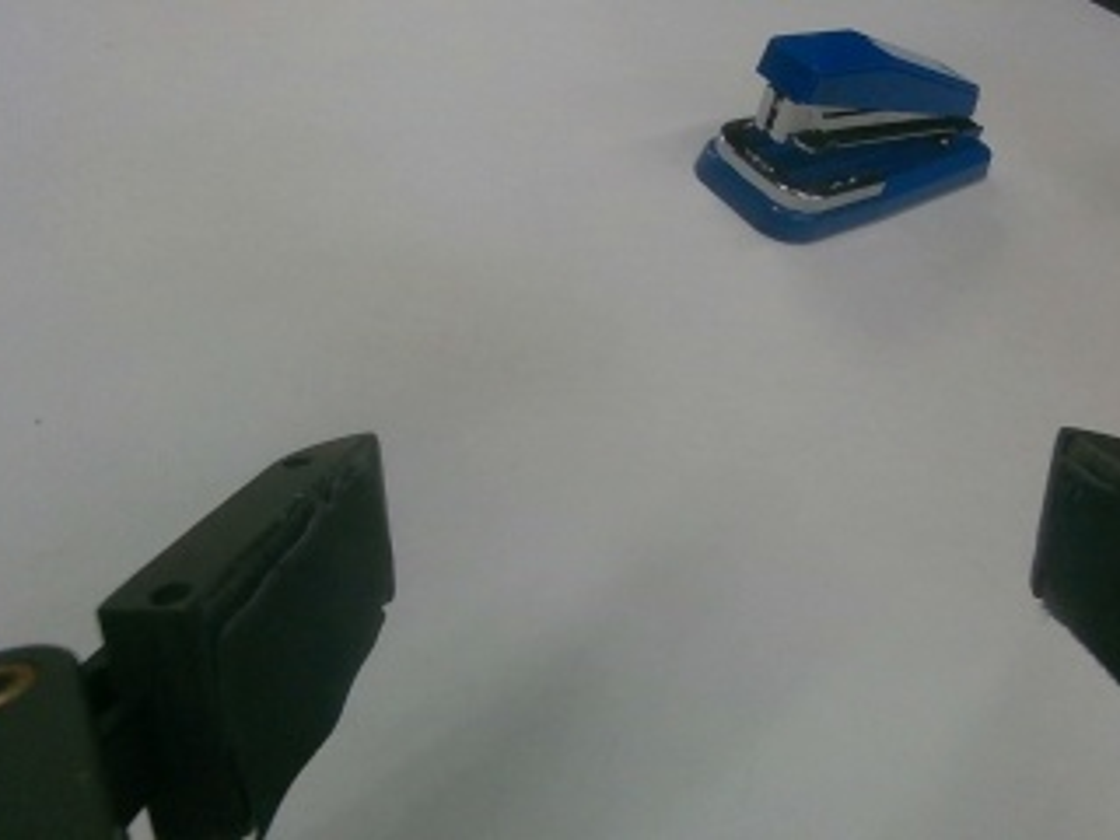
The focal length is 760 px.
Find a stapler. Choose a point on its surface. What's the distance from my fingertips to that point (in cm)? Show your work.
Where the fingertips would meet: pixel (706, 463), depth: about 11.2 cm
Stapler: pixel (855, 145), depth: about 27.4 cm
Forward = object depth - fingertip depth = 27.4 - 11.2 = 16.2 cm
Right of the fingertips: about 7.0 cm
Down from the fingertips: about -10.6 cm
Total distance = sqrt(forward^2 + right^2 + down^2) = sqrt(16.2^2 + 7.0^2 + (-10.6)^2) = 20.6 cm
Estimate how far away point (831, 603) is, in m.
0.171
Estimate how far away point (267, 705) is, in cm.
6.8
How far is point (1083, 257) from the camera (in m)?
0.301
